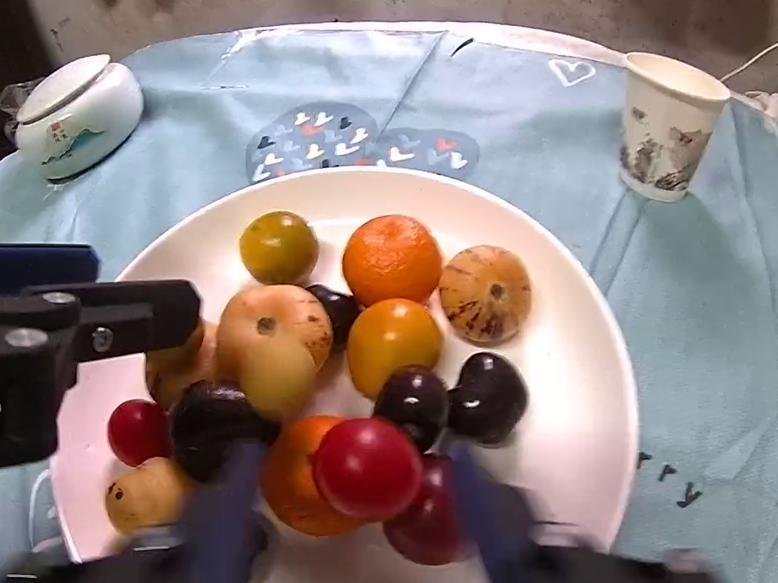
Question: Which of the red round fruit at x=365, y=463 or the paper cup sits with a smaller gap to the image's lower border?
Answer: the red round fruit

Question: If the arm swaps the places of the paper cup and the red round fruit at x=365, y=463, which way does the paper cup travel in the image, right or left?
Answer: left

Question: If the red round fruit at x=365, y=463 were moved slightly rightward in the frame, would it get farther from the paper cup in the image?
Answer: no

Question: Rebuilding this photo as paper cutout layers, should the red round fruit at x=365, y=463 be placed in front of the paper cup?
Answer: yes

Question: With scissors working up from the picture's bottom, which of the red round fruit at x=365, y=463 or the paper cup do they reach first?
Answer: the red round fruit

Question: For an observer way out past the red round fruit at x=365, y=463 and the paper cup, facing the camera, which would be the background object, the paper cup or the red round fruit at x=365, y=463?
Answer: the red round fruit

